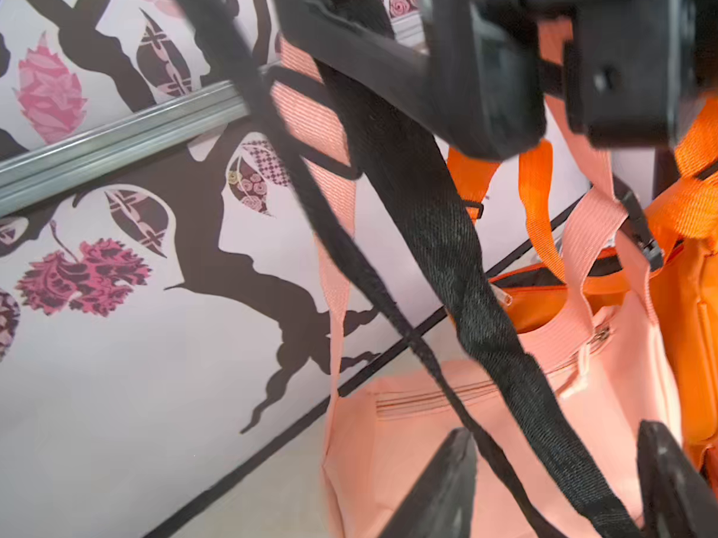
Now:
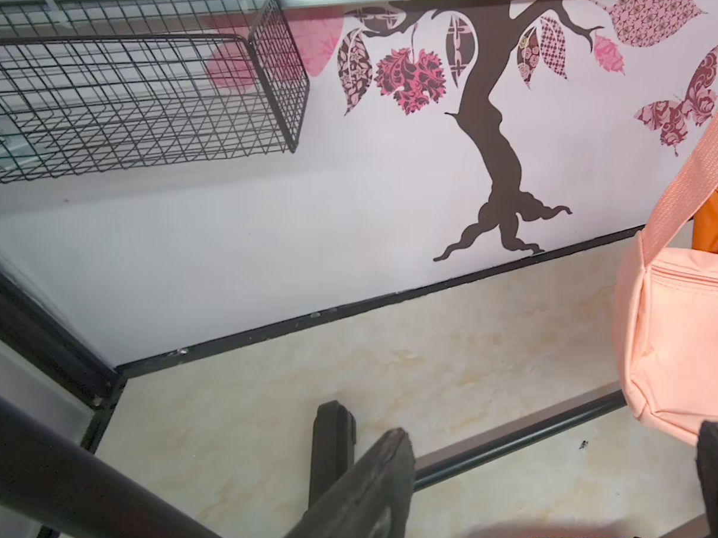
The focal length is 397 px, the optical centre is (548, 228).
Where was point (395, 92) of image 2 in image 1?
[69, 302]
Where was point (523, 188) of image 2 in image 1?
[321, 309]
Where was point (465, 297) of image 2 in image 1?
[292, 458]
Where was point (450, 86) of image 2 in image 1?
[155, 261]
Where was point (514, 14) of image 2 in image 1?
[200, 156]
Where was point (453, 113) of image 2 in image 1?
[179, 284]
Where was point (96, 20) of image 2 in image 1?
out of view
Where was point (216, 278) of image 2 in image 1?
out of view
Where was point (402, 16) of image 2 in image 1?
[21, 222]
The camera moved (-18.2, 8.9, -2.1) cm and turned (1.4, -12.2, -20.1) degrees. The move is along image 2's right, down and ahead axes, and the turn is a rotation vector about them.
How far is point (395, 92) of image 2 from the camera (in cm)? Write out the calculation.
Match in image 1: (69, 302)
Lens distortion: small, but non-square pixels can throw off triangulation
Depth by eye ~ 49.8 cm
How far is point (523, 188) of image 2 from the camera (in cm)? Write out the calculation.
Match in image 1: (321, 309)
Lens distortion: small
Corrected for the turn = (321, 309) rotated by (-1.4, 12.2, 20.1) degrees = (407, 249)
Parallax in x = 407 - 523 = -116 px
Pixels from centre = 407 - 548 = -141 px
Depth = (focal length * move right - pixels from centre * move ahead) / parallax = (397 * (-18.2) - (-141) * (-2.1)) / (-116) = (-7225.4 - 296.1) / (-116) = -7521.5 / (-116) = 64.8 cm
